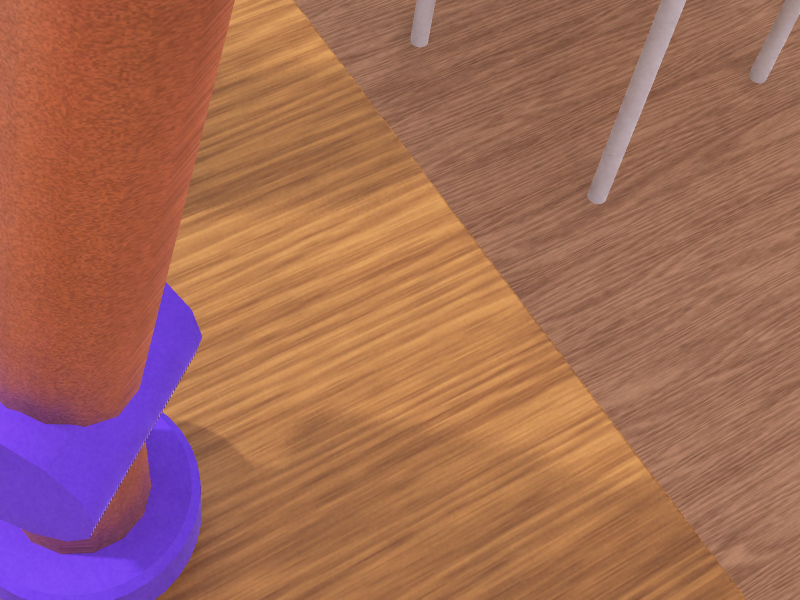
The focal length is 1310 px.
Q1. What depth would a depth sensor at the camera report for the spot at pixel (131, 476), in cm?
A1. 55.8

Q2. By what amount is the spot at pixel (701, 503) deeper than the spot at pixel (105, 516), in cm?
A2. 108.5

Q3. How far into the scene is the spot at pixel (94, 562), counting from the camera, in cm?
A3. 58.7

Q4. What's the distance to the spot at pixel (397, 50) from the camera position, in cm?
A4. 200.5

Q5. Relative to the camera, is the spot at pixel (170, 453) farther off than the spot at pixel (379, 272)? (yes/no)
A5. no

